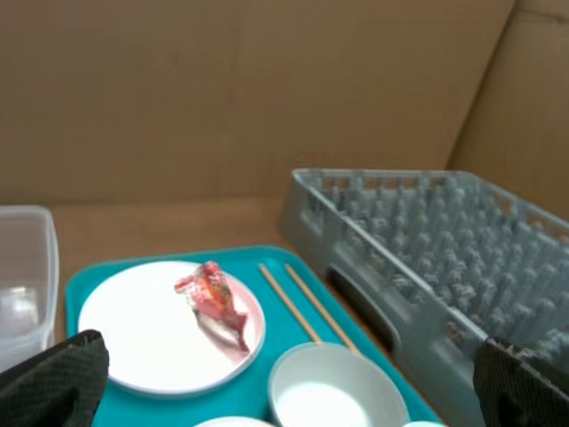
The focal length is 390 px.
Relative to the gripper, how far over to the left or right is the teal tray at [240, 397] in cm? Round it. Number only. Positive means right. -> -5
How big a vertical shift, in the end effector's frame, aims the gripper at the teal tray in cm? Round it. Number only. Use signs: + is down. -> 24
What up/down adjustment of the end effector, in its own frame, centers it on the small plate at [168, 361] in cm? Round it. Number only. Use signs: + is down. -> 22
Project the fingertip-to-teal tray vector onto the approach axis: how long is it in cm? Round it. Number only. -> 18
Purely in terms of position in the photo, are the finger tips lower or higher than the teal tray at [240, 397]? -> higher
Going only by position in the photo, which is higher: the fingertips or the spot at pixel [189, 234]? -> the spot at pixel [189, 234]
